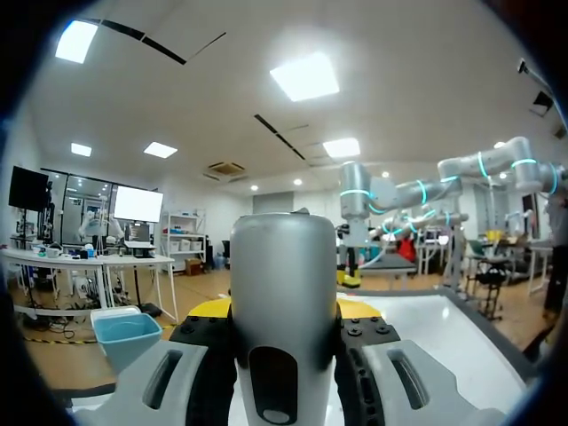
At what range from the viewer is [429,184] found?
57.9cm

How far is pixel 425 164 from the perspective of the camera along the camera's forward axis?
10.691 feet

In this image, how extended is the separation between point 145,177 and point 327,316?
19.267 feet

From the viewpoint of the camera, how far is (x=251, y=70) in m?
1.45

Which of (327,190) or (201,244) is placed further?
(327,190)

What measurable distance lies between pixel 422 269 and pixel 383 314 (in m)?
4.62

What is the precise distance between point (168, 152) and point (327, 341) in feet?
13.25

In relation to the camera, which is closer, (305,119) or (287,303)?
(287,303)

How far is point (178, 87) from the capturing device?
4.852 ft

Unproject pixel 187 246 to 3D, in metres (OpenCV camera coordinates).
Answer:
(-2.513, 0.655, 4.181)

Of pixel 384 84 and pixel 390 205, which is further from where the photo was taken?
pixel 384 84

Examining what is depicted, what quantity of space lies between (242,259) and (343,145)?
342.6cm

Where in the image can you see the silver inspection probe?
(284, 265)

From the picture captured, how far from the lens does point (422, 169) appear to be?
3.49m

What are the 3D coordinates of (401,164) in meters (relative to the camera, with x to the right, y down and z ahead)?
(2.472, -1.213, 3.457)

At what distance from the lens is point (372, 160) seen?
357.7 centimetres

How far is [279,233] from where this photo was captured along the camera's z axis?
0.07 metres

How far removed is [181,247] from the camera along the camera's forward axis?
4038 mm
